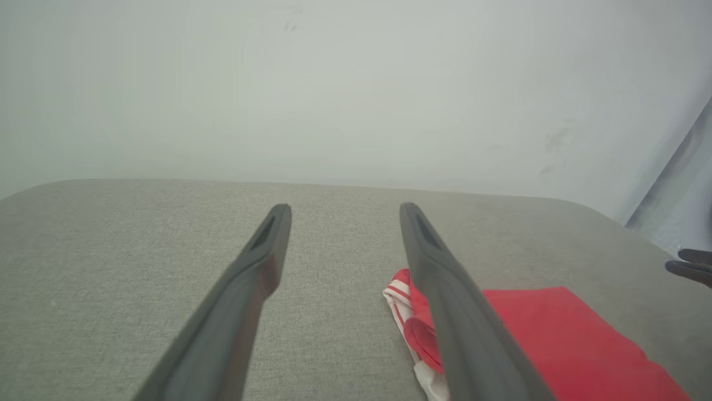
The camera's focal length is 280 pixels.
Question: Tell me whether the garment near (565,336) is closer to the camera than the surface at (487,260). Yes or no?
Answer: yes

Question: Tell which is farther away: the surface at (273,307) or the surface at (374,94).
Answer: the surface at (374,94)

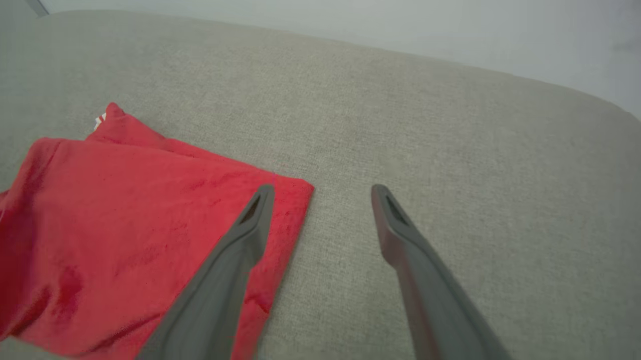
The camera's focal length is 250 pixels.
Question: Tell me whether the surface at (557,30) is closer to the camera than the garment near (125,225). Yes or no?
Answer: no

